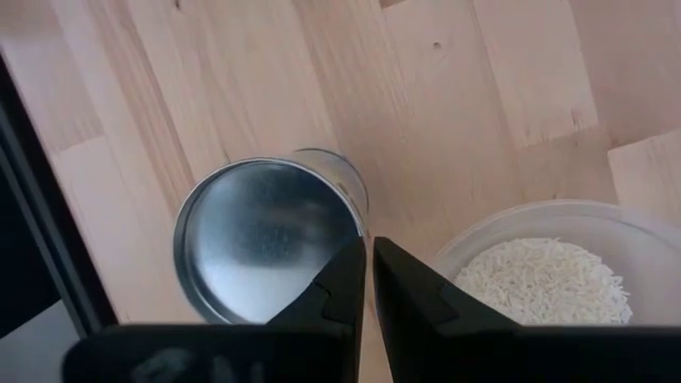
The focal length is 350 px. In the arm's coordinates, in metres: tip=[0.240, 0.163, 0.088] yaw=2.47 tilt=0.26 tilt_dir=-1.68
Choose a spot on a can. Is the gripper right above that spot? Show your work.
Can: pixel (275, 212)
Spot straight below the gripper: (381, 198)
Gap right in the image ≈ -0.035 m
Gap up in the image ≈ 0.009 m (measured parallel to the ground, though from here the point appears below the landing spot)
Image right, in the arm's axes = (cos(yaw), sin(yaw)) = (cos(2.47), sin(2.47)) = (-0.783, 0.622)
Image up, in the arm's axes = (-sin(yaw), cos(yaw)) = (-0.622, -0.783)
Move = gap right * image right + gap up * image up = -0.035 * (-0.783, 0.622) + 0.009 * (-0.622, -0.783) = (0.022, -0.029) m
Goal = tip + move = (0.240, 0.163) + (0.022, -0.029) = (0.262, 0.134) m
Length of the move = sqrt(0.022^2 + (-0.029)^2) = 0.036 m
Lined up (within 0.02 m)? 0.036 >= 0.02, so no
